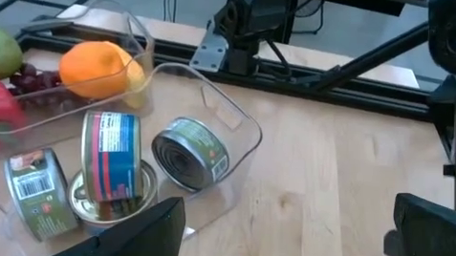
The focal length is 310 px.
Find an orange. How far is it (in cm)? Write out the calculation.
Position in the image: (92, 72)
Edge pixels: (85, 42), (98, 98)
Size in pixels = √((98 - 85)² + (98 - 42)²) = 57 px
Real size ≈ 6.9 cm
Depth = focal length × real size / size in pixels = 310 × 6.9 / 57 = 37.5 cm
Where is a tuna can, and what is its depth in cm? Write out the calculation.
Position in the image: (37, 184)
Edge pixels: (26, 153), (54, 235)
Size in pixels = √((54 - 26)² + (235 - 153)²) = 87 px
Real size ≈ 7.8 cm
Depth = focal length × real size / size in pixels = 310 × 7.8 / 87 = 27.8 cm
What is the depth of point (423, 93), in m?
0.562
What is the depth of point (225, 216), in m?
0.359
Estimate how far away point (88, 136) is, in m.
0.254
